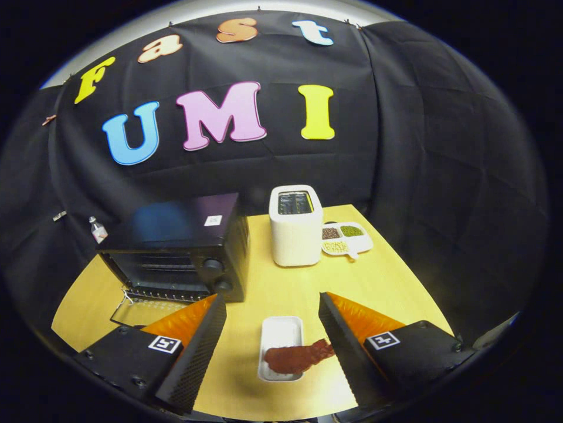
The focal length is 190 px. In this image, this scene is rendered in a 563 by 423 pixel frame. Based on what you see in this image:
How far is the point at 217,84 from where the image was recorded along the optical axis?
60.2 cm

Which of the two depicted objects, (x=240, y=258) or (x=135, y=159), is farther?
(x=135, y=159)

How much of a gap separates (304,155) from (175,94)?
669 millimetres

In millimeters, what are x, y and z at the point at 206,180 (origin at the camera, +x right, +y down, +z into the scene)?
(-325, -158, 789)

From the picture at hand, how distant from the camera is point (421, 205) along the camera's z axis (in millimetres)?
757

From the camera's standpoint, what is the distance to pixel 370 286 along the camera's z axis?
0.369 metres

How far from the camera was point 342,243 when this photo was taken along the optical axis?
0.510 metres

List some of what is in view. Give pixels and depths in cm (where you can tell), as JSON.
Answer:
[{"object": "toaster oven", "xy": [181, 250], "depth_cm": 28.8}, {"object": "food", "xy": [299, 356]}]

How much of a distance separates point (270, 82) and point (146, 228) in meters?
0.783

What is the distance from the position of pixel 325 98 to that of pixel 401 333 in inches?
37.10

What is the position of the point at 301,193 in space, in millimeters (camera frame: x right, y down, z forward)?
(55, -57, 530)

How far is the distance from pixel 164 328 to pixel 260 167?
0.797 meters

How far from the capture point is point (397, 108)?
686 mm

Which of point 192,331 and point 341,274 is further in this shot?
point 341,274

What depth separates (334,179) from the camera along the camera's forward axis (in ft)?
2.992

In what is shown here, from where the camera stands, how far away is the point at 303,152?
0.821 m

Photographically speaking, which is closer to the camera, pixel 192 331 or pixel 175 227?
pixel 192 331

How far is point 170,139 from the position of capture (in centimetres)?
67.0
